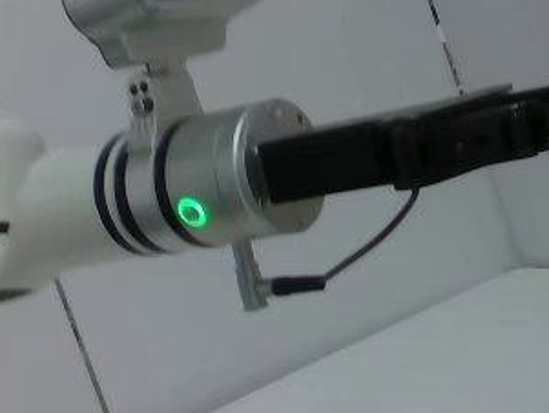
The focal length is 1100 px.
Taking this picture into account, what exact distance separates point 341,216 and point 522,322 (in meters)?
0.204

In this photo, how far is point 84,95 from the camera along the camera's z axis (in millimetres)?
934

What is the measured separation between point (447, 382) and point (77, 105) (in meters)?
0.379

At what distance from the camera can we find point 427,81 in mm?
1031

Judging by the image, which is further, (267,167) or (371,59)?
(371,59)

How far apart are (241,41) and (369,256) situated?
0.752 ft

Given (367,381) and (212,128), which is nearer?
(212,128)

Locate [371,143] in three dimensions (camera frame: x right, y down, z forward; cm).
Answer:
(3.7, -2.4, 42.1)

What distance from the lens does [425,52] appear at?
1.029 meters

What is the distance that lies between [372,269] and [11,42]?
37.1 centimetres

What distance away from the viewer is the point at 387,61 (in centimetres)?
101.8

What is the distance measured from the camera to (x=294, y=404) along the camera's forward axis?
0.894 m

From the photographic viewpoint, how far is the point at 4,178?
563mm

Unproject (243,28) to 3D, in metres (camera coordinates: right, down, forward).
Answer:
(-0.028, -0.157, 0.974)

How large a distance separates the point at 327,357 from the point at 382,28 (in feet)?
1.000

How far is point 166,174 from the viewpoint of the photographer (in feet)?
1.585

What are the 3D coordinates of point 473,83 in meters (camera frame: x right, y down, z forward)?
(0.185, -0.115, 1.015)

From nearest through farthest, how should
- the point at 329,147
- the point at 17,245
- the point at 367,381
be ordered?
the point at 329,147 → the point at 17,245 → the point at 367,381

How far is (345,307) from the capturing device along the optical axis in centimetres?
101.4

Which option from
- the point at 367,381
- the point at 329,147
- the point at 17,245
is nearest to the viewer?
the point at 329,147

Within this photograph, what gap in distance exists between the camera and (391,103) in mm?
1019

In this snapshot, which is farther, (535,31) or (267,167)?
(535,31)

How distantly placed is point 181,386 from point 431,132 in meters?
0.604
